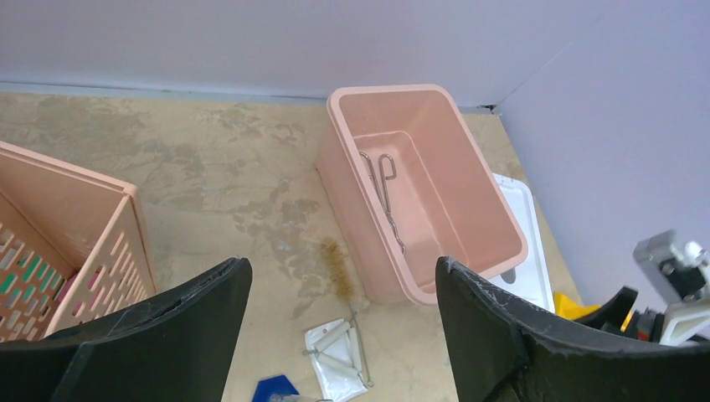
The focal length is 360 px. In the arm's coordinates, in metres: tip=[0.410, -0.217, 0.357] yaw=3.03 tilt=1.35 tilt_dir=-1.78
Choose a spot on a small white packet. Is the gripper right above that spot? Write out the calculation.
Small white packet: pixel (343, 384)
Spot straight below the gripper: (235, 353)
Error right in the picture ≈ 0.137 m
Error up in the picture ≈ -0.031 m
Picture right, in the arm's axes = (cos(yaw), sin(yaw)) = (cos(3.03), sin(3.03)) = (-0.994, 0.111)
Picture up, in the arm's axes = (-sin(yaw), cos(yaw)) = (-0.111, -0.994)
Move = error right · picture right + error up · picture up = 0.137 · (-0.994, 0.111) + (-0.031) · (-0.111, -0.994) = (-0.133, 0.046) m
New position = tip + move = (0.410, -0.217) + (-0.133, 0.046) = (0.277, -0.171) m
Distance to move = √((-0.133)² + 0.046²) = 0.141 m
Lined up (within 0.02 m)? 0.141 ≥ 0.02, so no
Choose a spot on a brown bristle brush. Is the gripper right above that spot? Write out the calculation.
Brown bristle brush: pixel (331, 251)
Spot straight below the gripper: (235, 353)
Error right in the picture ≈ 0.113 m
Error up in the picture ≈ 0.143 m
Picture right, in the arm's axes = (cos(yaw), sin(yaw)) = (cos(3.03), sin(3.03)) = (-0.994, 0.111)
Picture up, in the arm's axes = (-sin(yaw), cos(yaw)) = (-0.111, -0.994)
Move = error right · picture right + error up · picture up = 0.113 · (-0.994, 0.111) + 0.143 · (-0.111, -0.994) = (-0.128, -0.130) m
New position = tip + move = (0.410, -0.217) + (-0.128, -0.130) = (0.282, -0.347) m
Distance to move = √((-0.128)² + (-0.130)²) = 0.182 m
Lined up (within 0.02 m)? 0.182 ≥ 0.02, so no
